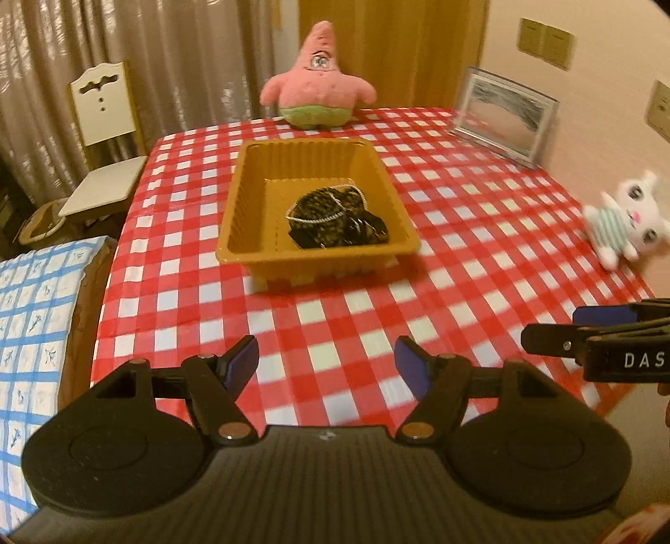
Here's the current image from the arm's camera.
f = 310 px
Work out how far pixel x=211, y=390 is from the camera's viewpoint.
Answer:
It's about 8 centimeters away.
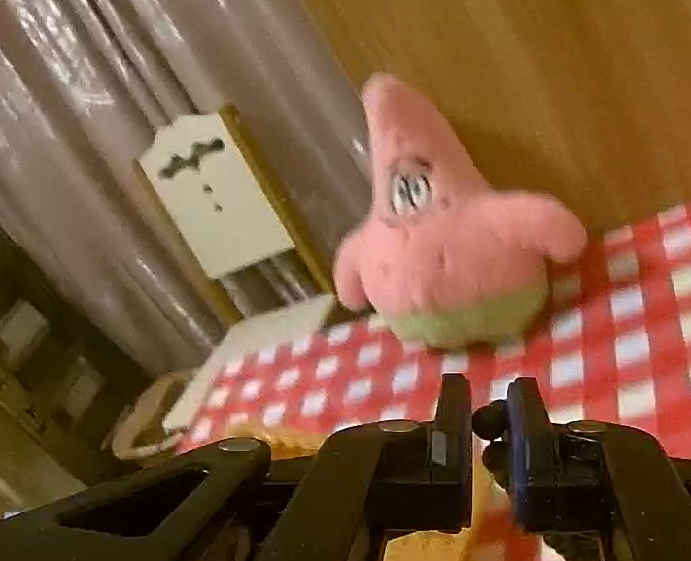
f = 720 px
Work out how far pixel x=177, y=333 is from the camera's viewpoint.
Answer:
It's about 224 centimeters away.
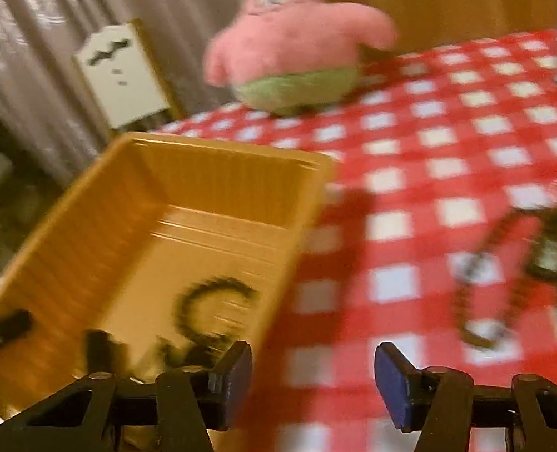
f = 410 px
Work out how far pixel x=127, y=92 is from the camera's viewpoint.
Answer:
It's about 148 centimeters away.
